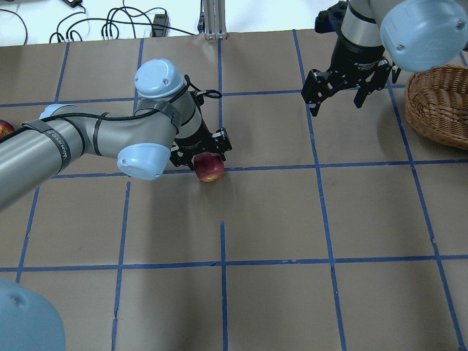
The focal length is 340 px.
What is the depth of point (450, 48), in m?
0.360
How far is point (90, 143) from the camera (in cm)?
54.9
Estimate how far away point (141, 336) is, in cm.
73.3
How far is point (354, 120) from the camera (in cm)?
92.0
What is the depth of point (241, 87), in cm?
98.8
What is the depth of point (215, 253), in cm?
79.6
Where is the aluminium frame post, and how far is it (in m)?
(214, 10), 0.972 m
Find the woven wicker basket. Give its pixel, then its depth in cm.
(445, 105), 90.4 cm
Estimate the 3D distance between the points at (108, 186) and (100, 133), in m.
0.365
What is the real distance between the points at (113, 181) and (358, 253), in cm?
62.7
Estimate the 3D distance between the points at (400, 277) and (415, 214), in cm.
15.9
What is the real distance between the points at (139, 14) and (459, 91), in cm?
105.2
